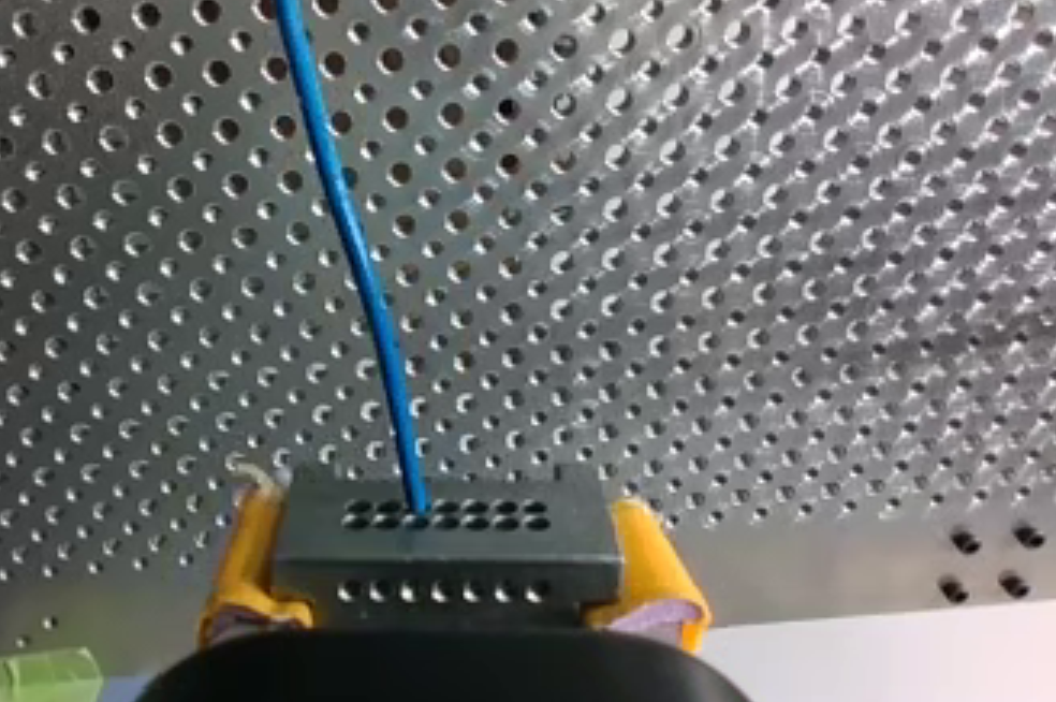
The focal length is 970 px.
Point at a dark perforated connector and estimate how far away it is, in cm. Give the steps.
Position in the image: (449, 520)
Edge pixels: (275, 547), (616, 547)
Span in pixels = 616 - 275 = 341 px
True span ~ 4.0 cm
Depth = focal length * true span / span in pixels = 970 * 4.0 / 341 = 11.4 cm
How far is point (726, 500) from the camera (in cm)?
43.5
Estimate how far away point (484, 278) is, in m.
0.377
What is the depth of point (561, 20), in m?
0.332
